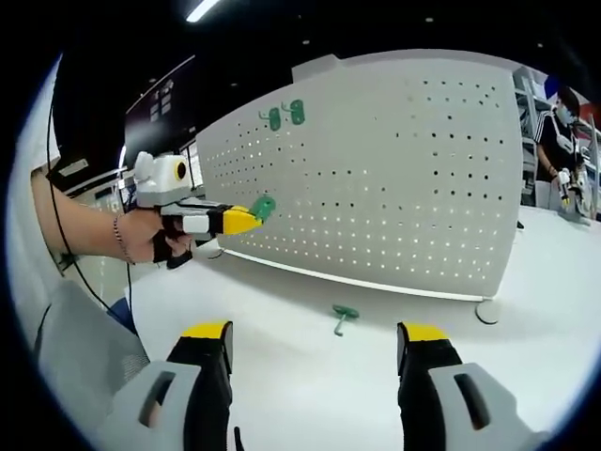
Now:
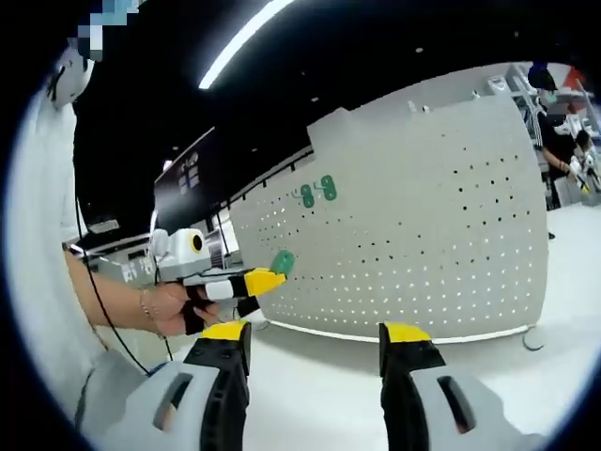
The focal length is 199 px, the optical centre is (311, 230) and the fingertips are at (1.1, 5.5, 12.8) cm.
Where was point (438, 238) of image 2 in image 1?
[401, 195]
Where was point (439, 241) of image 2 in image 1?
[402, 198]
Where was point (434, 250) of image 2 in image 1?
[396, 206]
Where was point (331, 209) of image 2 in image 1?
[298, 134]
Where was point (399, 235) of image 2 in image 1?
[363, 183]
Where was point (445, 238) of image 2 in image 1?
[409, 197]
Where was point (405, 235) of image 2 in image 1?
[368, 184]
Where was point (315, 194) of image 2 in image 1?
[282, 117]
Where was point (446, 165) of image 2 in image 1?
[424, 127]
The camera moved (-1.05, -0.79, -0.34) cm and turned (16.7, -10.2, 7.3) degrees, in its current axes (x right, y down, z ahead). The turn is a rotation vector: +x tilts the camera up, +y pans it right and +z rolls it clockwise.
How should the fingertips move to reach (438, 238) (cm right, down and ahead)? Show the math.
Same point in image 1: (401, 195)
Lens distortion: too large to triangulate
Depth by eye ~ 24.5 cm
Right of the camera ~ 18.1 cm
Down from the camera ~ 1.0 cm
Offset = (right, down, depth) - fingertips = (18.1, 1.0, 24.5) - (1.1, 5.5, 12.8) = (17.0, -4.5, 11.7) cm
Would the fingertips close on that exact spot? no
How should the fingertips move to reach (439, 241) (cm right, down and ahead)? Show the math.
Same point in image 1: (402, 198)
Lens distortion: too large to triangulate
Depth by eye ~ 24.4 cm
Right of the camera ~ 18.2 cm
Down from the camera ~ 1.4 cm
Offset = (right, down, depth) - fingertips = (18.2, 1.4, 24.4) - (1.1, 5.5, 12.8) = (17.1, -4.1, 11.6) cm
Would the fingertips close on that exact spot? no
